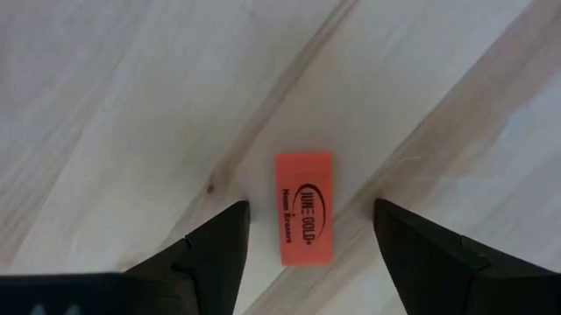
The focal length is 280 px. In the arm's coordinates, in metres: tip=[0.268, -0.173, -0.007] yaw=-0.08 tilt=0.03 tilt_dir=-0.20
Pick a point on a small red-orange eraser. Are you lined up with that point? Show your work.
Small red-orange eraser: at (304, 171)
Where the gripper would land: (308, 209)
Gap right in the picture ≈ -0.002 m
Gap up in the picture ≈ 0.018 m
Picture right, in the arm's axes = (cos(yaw), sin(yaw)) = (cos(-0.08), sin(-0.08)) = (0.997, -0.080)
Picture up, in the arm's axes = (-sin(yaw), cos(yaw)) = (0.080, 0.997)
Move = gap right × picture right + gap up × picture up = -0.002 × (0.997, -0.080) + 0.018 × (0.080, 0.997) = (-0.001, 0.018) m
Target = tip + move = (0.268, -0.173) + (-0.001, 0.018) = (0.267, -0.155) m
Distance to move = √((-0.001)² + 0.018²) = 0.018 m
Lined up (within 0.02 m)? 0.018 < 0.02, so yes
